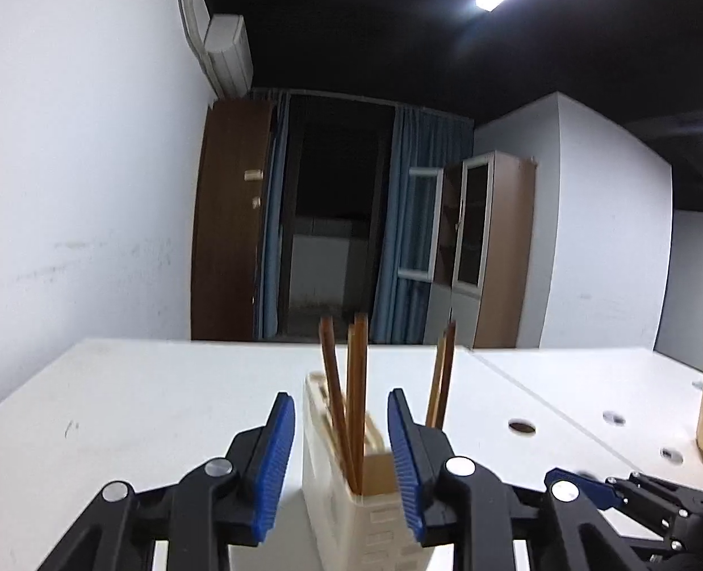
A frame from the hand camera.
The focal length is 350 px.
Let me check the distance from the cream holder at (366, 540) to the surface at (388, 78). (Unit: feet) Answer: 11.3 ft
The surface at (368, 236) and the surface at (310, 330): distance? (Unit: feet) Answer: 4.0 ft
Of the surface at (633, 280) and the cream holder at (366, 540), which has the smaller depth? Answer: the cream holder at (366, 540)
